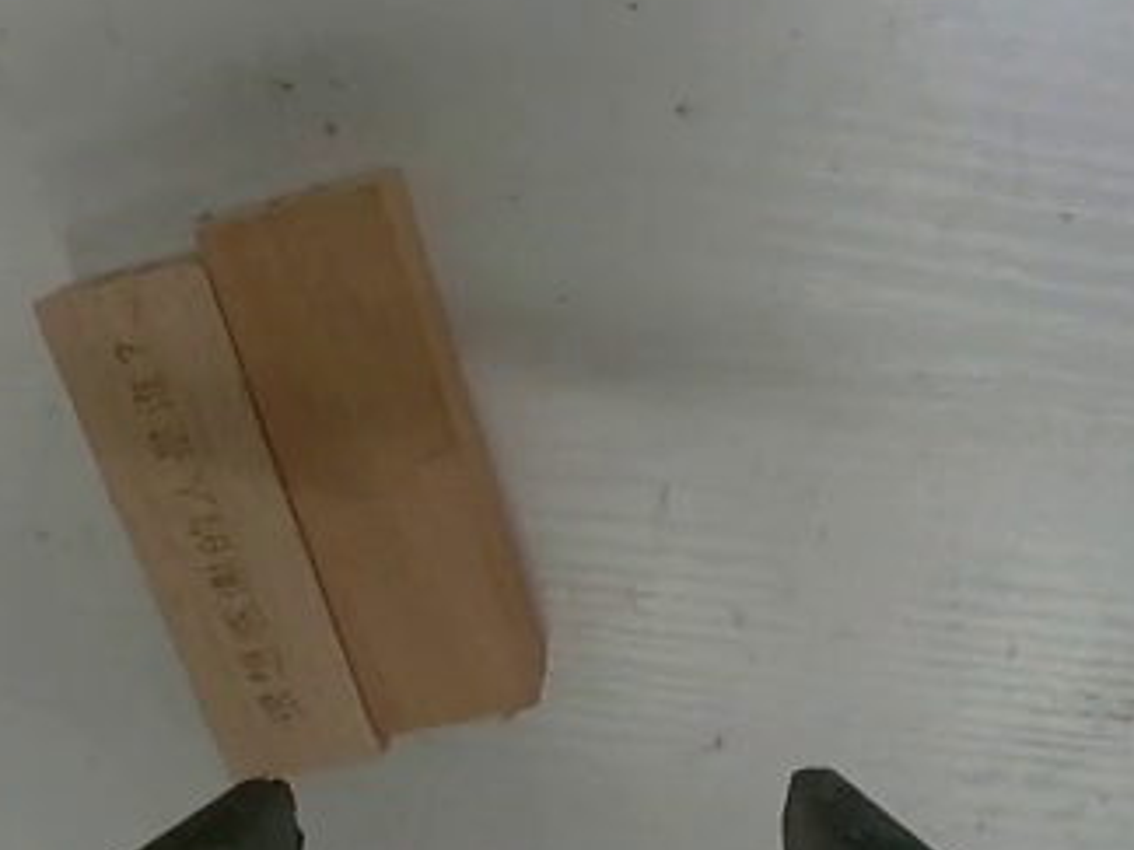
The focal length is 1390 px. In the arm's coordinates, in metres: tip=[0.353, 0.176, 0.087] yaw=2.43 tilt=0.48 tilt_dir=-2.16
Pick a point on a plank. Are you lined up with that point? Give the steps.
Plank: at (141, 351)
Where the gripper would land: (578, 598)
Gap right in the picture ~ -0.054 m
Gap up in the picture ~ 0.040 m
Picture right, in the arm's axes = (cos(yaw), sin(yaw)) = (cos(2.43), sin(2.43)) = (-0.757, 0.653)
Picture up, in the arm's axes = (-sin(yaw), cos(yaw)) = (-0.653, -0.757)
Move = gap right * picture right + gap up * picture up = -0.054 * (-0.757, 0.653) + 0.040 * (-0.653, -0.757) = (0.015, -0.066) m
New position = tip + move = (0.353, 0.176) + (0.015, -0.066) = (0.368, 0.110) m
Distance to move = sqrt(0.015**2 + (-0.066)**2) = 0.068 m
Lined up (within 0.02 m)? 0.068 >= 0.02, so no
